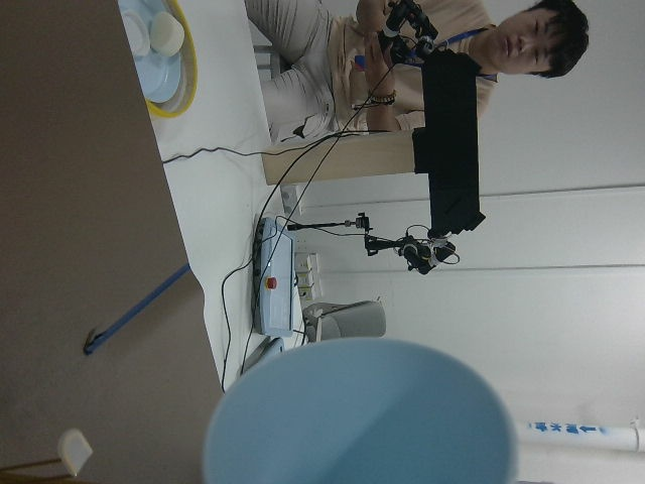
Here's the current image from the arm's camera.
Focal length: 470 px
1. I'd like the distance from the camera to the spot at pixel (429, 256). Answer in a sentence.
The spot at pixel (429, 256) is at a depth of 129.4cm.
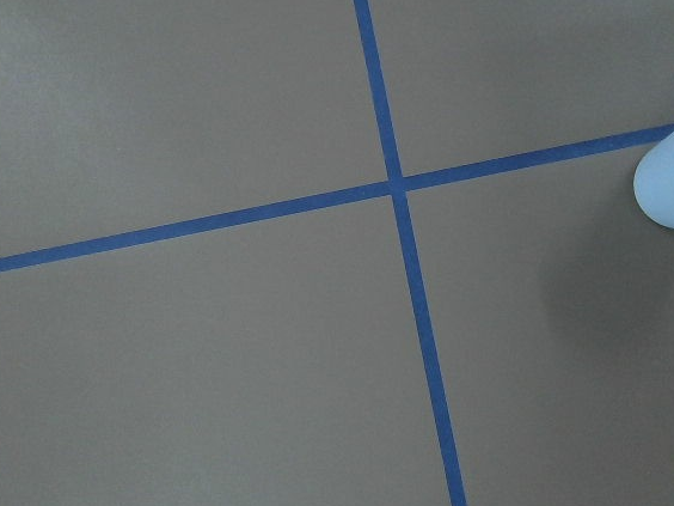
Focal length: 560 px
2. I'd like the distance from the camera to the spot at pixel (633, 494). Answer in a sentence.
The spot at pixel (633, 494) is at a depth of 36.3cm.
